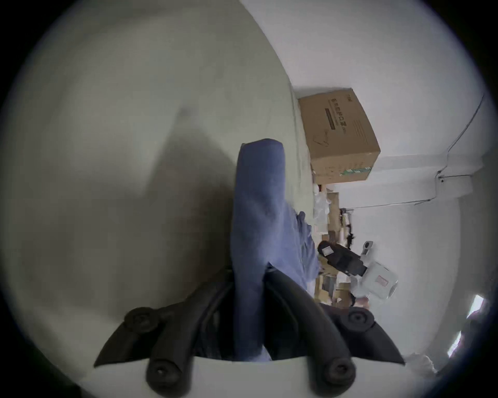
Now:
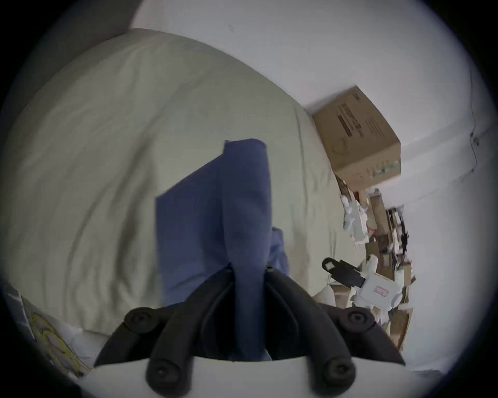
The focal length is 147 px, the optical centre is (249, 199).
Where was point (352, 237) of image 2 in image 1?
[315, 226]
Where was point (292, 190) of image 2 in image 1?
[293, 162]
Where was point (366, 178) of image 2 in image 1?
[336, 174]
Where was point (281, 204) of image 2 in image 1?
[288, 173]
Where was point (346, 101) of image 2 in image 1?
[337, 97]
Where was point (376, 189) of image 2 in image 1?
[335, 187]
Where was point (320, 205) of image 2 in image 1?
[305, 186]
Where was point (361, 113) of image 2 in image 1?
[350, 114]
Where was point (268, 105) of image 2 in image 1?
[275, 71]
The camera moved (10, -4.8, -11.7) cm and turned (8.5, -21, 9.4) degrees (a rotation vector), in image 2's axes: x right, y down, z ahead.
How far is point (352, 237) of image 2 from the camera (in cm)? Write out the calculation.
Same point in image 1: (315, 226)
Lens distortion: too large to triangulate
Depth by eye ≈ 72.5 cm
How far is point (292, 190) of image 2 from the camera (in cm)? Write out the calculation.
Same point in image 1: (293, 162)
Lens distortion: small
Without the rotation = (293, 162) rotated by (-8.5, 21, -9.4) degrees = (353, 167)
Parallax in x = 353 - 292 = 61 px
Pixels from centre = 353 - 249 = 104 px
Depth = (focal length · move right - pixels from centre · move ahead) / parallax = (147 · 10 - 104 · (-11.7)) / 61 = (1470 - (-1216.8)) / 61 = 2686.8 / 61 = 44.0 cm
